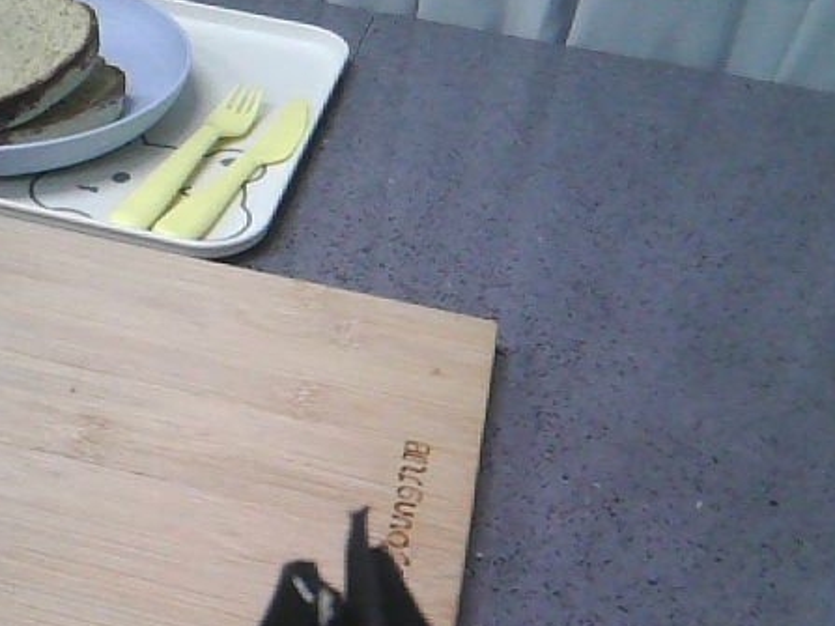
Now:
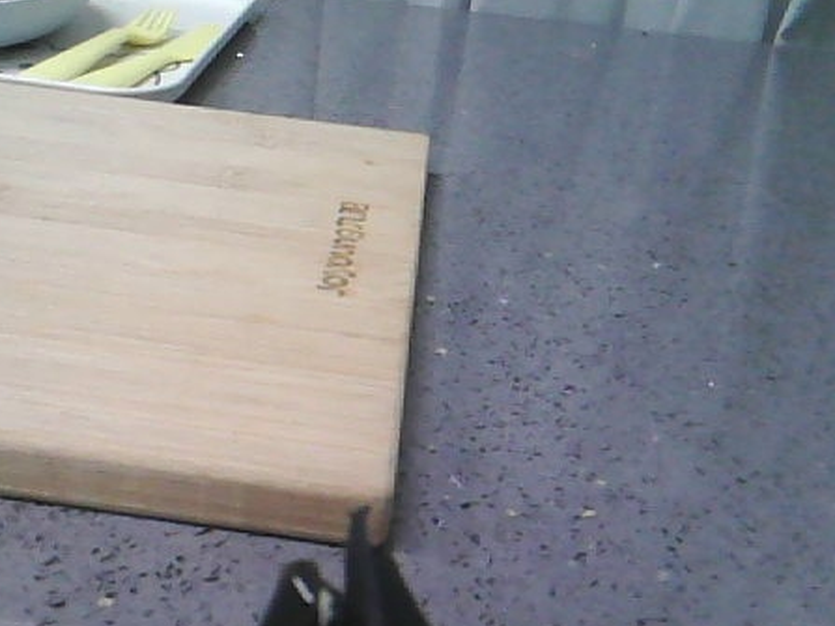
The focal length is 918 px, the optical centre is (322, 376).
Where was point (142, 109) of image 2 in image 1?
[229, 281]
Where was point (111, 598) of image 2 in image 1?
out of view
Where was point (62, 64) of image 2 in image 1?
[156, 188]
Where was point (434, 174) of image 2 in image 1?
[500, 354]
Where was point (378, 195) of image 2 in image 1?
[440, 428]
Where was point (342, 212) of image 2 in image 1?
[405, 457]
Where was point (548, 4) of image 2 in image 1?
[649, 44]
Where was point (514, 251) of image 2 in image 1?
[565, 479]
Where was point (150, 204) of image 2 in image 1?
[232, 447]
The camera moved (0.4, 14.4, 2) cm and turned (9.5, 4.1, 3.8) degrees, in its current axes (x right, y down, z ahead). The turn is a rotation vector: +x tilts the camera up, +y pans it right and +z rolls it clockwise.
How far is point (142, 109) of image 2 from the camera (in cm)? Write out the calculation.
Same point in image 1: (229, 281)
Lens distortion: small
With the camera's turn undone = (229, 281) rotated by (-9.5, -4.1, -3.8) degrees = (161, 442)
Disparity in y = 442 - 109 = 333 px
Pixels from centre = 442 - 376 = 66 px
Depth = (focal length · move down - pixels from centre · move ahead) / disparity = (918 · 14.4 - 66 · 2) / 333 = (13219.2 - 132) / 333 = 13087.2 / 333 = 39.3 cm
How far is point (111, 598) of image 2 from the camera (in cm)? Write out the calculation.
Same point in image 1: out of view, so can't triangulate
Estimated depth ≈ 18.6 cm
